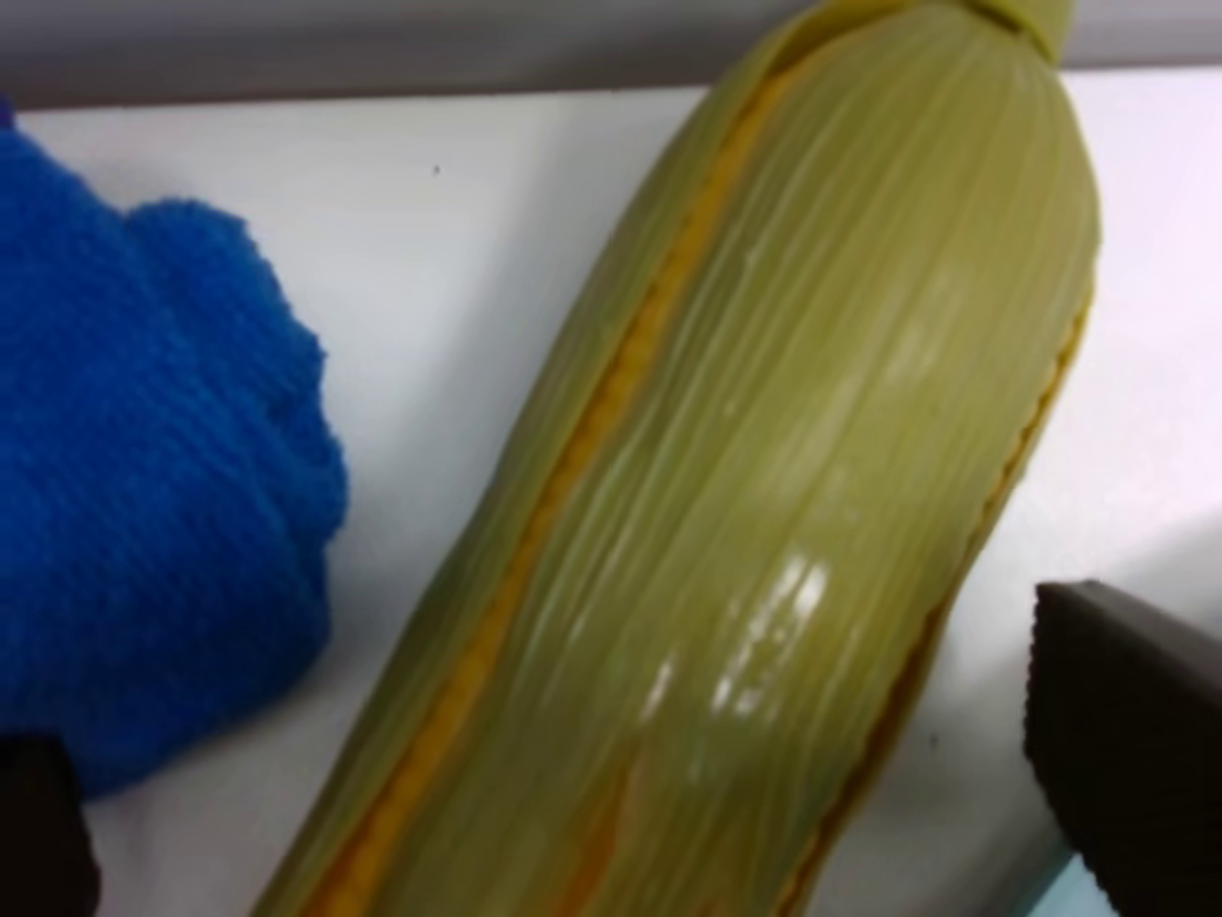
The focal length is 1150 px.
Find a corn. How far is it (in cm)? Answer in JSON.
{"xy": [764, 480], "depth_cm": 9.6}
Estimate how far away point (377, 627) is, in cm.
14.3
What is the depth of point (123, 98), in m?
0.171
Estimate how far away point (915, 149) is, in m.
0.104
